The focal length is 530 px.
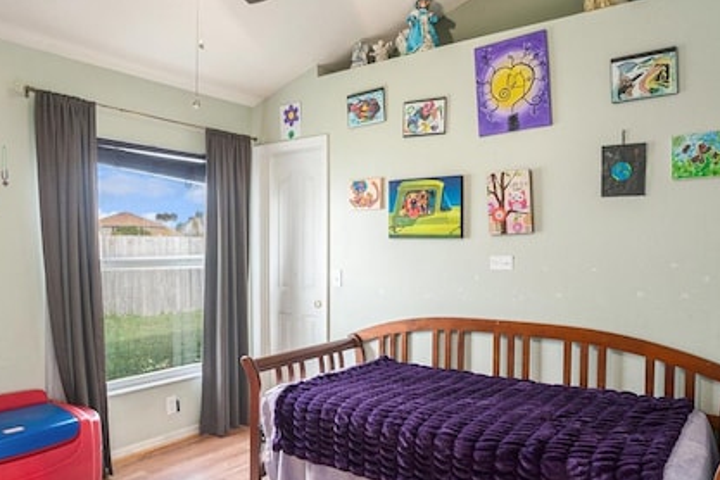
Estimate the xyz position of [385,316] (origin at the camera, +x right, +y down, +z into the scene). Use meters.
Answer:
(0.16, 0.49, 3.39)

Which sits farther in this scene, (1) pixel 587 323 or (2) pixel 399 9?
(2) pixel 399 9

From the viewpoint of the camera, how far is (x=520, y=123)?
2.88 m

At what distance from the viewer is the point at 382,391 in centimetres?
251

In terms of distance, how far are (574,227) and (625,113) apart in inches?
23.0

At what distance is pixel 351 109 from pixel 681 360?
7.68ft

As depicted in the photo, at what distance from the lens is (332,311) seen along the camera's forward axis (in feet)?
11.9

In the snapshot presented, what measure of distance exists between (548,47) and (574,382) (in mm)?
1712

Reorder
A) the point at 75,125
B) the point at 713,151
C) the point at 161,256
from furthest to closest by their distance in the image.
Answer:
1. the point at 161,256
2. the point at 75,125
3. the point at 713,151

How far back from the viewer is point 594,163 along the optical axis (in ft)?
8.72

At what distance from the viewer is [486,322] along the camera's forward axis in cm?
296

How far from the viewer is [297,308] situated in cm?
391

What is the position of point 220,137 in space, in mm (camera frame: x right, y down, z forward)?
(-989, -722, 3744)

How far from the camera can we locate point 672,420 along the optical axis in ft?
6.74

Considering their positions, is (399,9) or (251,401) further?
(399,9)

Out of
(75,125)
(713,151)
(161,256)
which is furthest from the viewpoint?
(161,256)

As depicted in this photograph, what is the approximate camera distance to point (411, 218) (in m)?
3.26

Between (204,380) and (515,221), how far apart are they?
2338 mm

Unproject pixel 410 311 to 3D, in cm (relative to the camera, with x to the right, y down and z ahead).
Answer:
(31, 45, 328)

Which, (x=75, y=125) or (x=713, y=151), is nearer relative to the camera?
(x=713, y=151)

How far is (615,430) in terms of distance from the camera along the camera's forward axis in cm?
194

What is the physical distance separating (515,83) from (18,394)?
3.10 m

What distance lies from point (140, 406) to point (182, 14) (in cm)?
240
